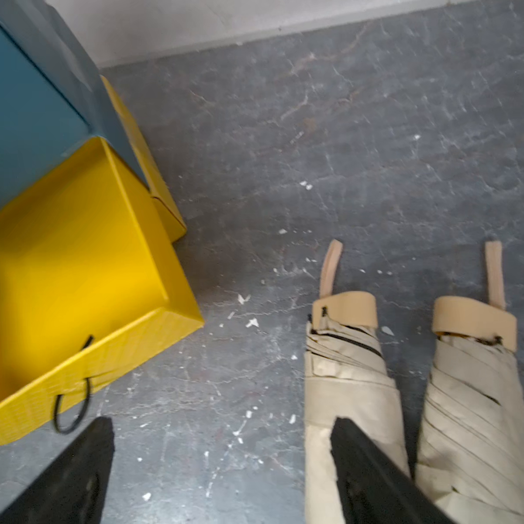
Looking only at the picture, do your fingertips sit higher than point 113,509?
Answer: yes
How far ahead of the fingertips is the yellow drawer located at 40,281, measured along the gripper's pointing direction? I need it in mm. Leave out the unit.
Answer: 163
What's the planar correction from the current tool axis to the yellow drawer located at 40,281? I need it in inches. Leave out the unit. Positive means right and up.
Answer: [-6.6, -1.7]
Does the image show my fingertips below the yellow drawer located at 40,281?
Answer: yes
